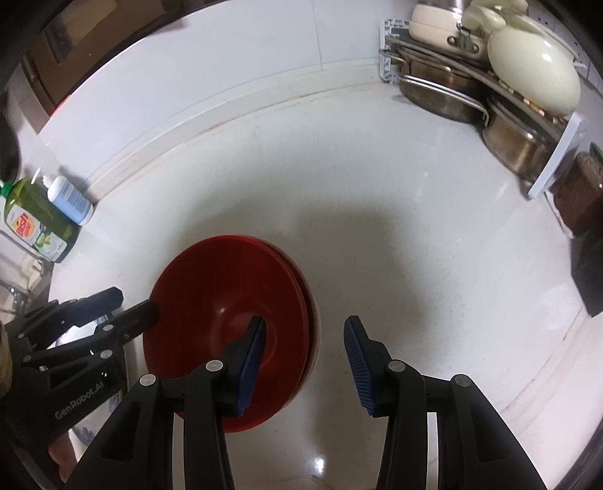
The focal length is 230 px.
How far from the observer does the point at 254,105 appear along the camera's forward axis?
34.9 cm

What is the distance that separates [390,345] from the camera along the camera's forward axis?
0.168 meters

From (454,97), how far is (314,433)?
0.441 meters

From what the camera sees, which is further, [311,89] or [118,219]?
[311,89]

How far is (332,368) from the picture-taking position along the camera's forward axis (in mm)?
167

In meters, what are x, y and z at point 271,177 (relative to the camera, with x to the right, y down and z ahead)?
(-0.041, -0.099, 0.267)

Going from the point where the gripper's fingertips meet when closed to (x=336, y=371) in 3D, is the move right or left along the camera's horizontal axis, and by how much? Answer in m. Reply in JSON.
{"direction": "right", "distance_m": 0.024}

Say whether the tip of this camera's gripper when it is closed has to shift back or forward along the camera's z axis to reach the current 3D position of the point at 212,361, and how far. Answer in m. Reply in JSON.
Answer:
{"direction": "back", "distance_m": 0.052}

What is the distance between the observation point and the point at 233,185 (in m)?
0.271

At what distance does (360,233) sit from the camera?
8.50 inches

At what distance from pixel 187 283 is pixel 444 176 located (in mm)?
294

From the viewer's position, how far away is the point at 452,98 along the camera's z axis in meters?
0.249

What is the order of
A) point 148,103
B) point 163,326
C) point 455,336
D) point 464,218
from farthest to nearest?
point 148,103 → point 464,218 → point 455,336 → point 163,326

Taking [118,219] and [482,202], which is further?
[118,219]

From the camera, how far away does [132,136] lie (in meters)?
0.297

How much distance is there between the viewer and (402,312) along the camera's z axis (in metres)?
0.178

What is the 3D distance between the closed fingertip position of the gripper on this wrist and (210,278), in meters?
0.075

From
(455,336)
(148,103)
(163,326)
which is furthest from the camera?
(148,103)

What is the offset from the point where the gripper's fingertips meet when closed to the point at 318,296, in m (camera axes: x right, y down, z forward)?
(0.010, -0.005, 0.067)

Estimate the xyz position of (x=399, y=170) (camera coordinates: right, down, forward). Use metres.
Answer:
(0.113, -0.105, 0.247)

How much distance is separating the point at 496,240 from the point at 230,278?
266 millimetres

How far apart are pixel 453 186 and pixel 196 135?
16.62 inches

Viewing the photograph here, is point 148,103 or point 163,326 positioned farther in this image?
point 148,103

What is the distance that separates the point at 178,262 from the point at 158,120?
348 mm

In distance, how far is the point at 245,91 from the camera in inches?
12.72

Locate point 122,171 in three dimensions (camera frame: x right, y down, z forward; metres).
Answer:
(-0.362, -0.175, 0.330)

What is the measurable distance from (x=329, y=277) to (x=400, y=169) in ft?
0.528
